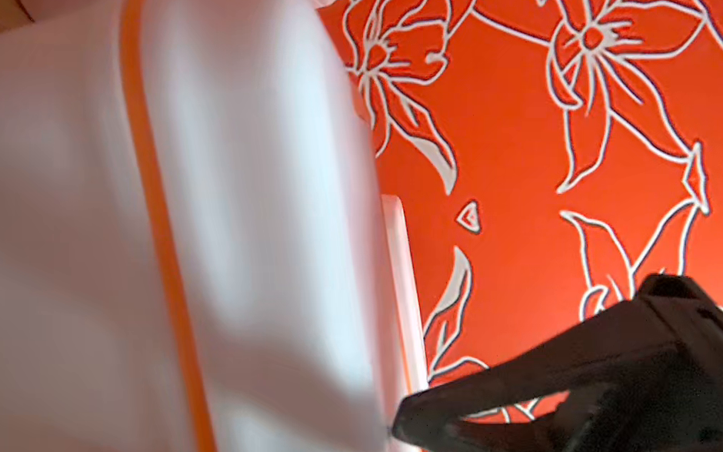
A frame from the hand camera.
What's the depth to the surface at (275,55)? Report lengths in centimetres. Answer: 8.2 centimetres
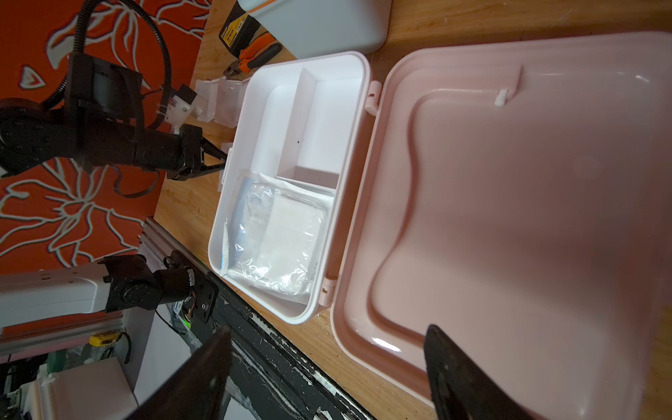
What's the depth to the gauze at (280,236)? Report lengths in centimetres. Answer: 23.3 centimetres
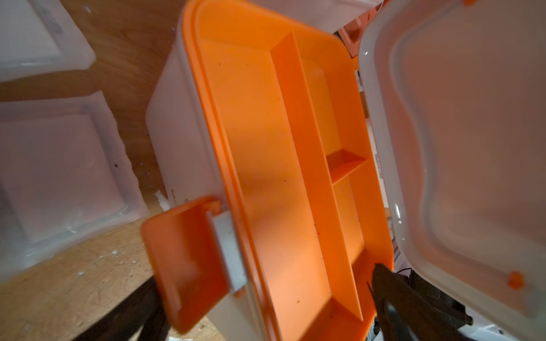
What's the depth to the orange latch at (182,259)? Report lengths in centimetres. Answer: 8.4 centimetres
